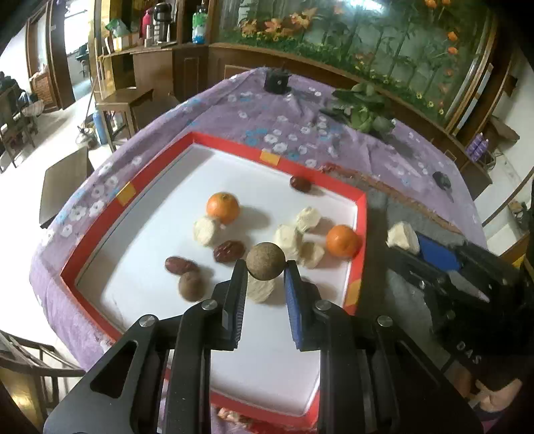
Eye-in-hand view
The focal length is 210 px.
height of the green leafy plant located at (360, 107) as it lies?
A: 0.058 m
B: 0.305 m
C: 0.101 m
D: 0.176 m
C: 0.101 m
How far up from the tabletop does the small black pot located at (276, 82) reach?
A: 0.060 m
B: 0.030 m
A: 0.060 m
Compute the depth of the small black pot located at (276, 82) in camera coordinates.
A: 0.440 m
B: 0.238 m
A: 0.440 m
